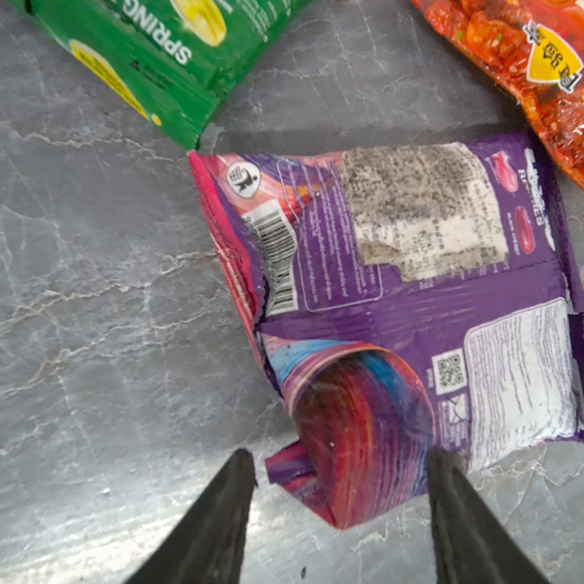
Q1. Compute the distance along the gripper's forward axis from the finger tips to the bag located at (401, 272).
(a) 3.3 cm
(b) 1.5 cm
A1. (a) 3.3 cm

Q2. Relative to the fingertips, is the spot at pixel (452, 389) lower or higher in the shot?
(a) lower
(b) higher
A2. (b) higher

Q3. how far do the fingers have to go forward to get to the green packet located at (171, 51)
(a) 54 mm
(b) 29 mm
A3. (a) 54 mm

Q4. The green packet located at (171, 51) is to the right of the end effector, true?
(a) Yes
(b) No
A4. (b) No

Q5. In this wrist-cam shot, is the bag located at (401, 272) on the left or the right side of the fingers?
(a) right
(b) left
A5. (a) right

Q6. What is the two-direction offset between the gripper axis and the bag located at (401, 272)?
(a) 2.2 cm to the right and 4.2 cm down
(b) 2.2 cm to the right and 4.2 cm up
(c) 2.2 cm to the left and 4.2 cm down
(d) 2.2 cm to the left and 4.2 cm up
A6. (b) 2.2 cm to the right and 4.2 cm up

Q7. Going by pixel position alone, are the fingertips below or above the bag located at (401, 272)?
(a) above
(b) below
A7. (b) below

